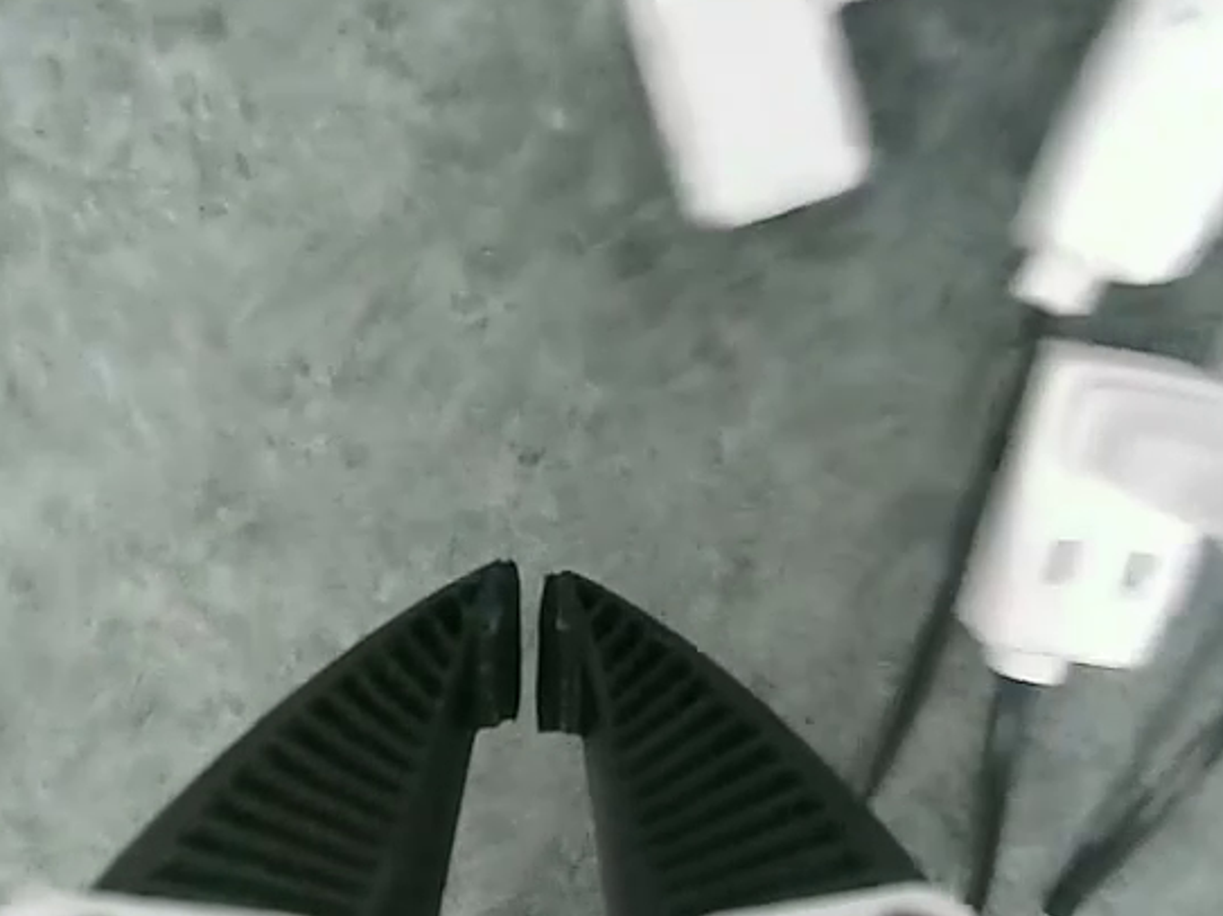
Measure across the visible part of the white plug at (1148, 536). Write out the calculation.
Real size ≈ 4.9 cm
Opposite edges: (1111, 666), (1198, 367)
Size in the image = sqrt((1198 - 1111)^2 + (666 - 367)^2) = 311 px
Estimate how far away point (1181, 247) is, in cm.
14.0
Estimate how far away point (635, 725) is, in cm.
10.2
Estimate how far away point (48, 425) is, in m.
0.18
